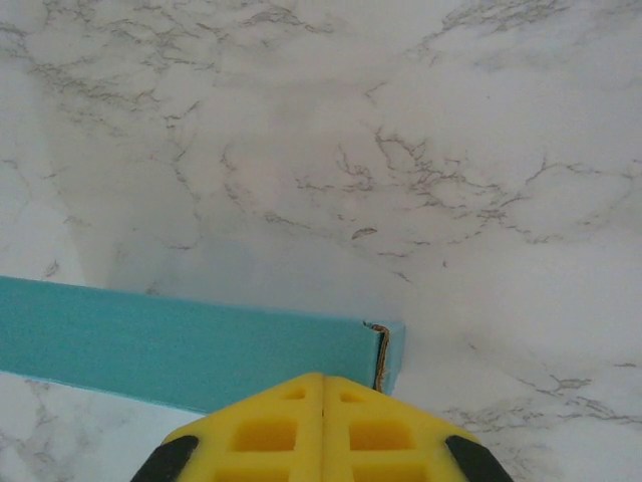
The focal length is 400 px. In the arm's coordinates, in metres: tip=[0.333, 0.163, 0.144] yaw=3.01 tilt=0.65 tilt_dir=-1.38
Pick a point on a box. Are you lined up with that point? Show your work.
Box: at (188, 355)
Going straight down, the gripper lands at: (341, 382)
Error right in the image: about -0.051 m
Error up in the image: about 0.005 m
Image right, in the arm's axes = (cos(yaw), sin(yaw)) = (cos(3.01), sin(3.01)) = (-0.991, 0.131)
Image up, in the arm's axes = (-sin(yaw), cos(yaw)) = (-0.131, -0.991)
Move = error right * image right + error up * image up = -0.051 * (-0.991, 0.131) + 0.005 * (-0.131, -0.991) = (0.050, -0.012) m
New position = tip + move = (0.333, 0.163) + (0.050, -0.012) = (0.383, 0.151) m
Distance to move = sqrt(0.050^2 + (-0.012)^2) = 0.051 m
Lined up (within 0.02 m)? 0.051 >= 0.02, so no
